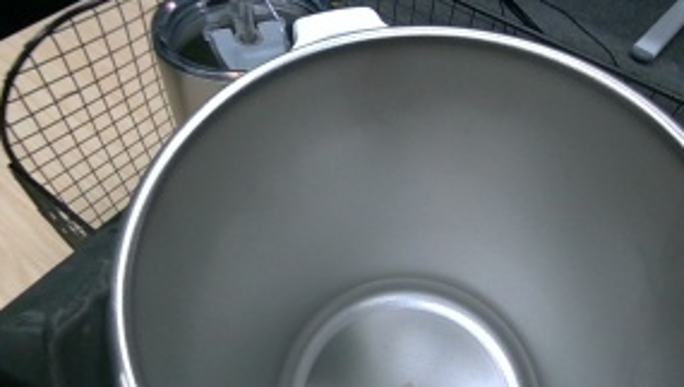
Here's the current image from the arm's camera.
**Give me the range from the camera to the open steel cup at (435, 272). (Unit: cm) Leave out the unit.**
10.8

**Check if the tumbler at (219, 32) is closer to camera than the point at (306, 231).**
No

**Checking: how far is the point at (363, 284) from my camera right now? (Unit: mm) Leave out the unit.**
109

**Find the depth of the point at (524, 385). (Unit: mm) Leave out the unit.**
97

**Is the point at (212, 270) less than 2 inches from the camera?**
No

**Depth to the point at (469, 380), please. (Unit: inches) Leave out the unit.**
3.9

